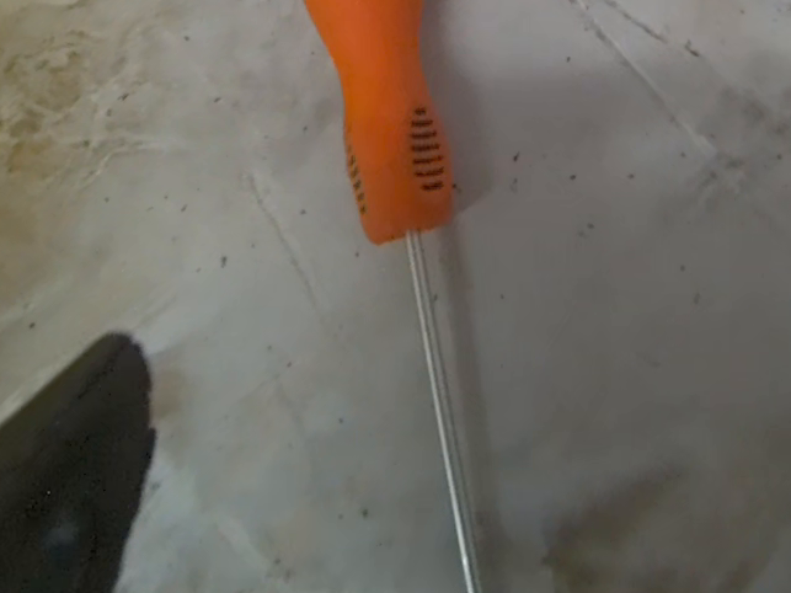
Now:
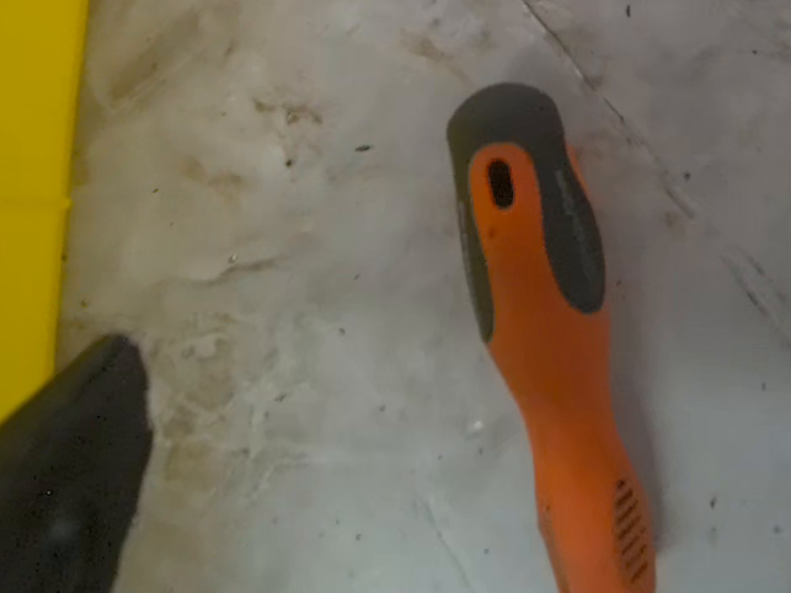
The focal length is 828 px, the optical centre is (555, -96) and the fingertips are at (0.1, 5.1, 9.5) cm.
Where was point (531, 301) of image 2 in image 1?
out of view
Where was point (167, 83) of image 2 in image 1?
out of view
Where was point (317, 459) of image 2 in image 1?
[153, 145]
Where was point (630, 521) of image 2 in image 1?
[429, 142]
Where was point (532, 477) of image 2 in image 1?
[341, 116]
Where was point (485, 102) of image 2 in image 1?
out of view
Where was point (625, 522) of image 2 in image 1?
[424, 141]
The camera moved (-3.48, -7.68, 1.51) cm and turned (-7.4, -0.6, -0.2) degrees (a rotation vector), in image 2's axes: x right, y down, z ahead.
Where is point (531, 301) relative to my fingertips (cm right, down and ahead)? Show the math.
Match in image 1: out of view, so can't triangulate
Estimated depth ≈ 14.2 cm
Right of the camera ≈ -0.4 cm
Down from the camera ≈ 6.4 cm
Offset = (right, down, depth) - fingertips = (-0.4, 6.4, 14.2) - (0.1, 5.1, 9.5) = (-0.5, 1.3, 4.7) cm
Is that point where the fingertips would close? no
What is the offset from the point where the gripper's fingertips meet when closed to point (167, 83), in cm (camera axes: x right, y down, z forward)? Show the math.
Match in image 1: out of view, so can't triangulate
Estimated depth ≈ 18.7 cm
Right of the camera ≈ -8.8 cm
Down from the camera ≈ 3.8 cm
Offset = (right, down, depth) - fingertips = (-8.8, 3.8, 18.7) - (0.1, 5.1, 9.5) = (-8.9, -1.3, 9.2) cm
Is that point where the fingertips would close? no
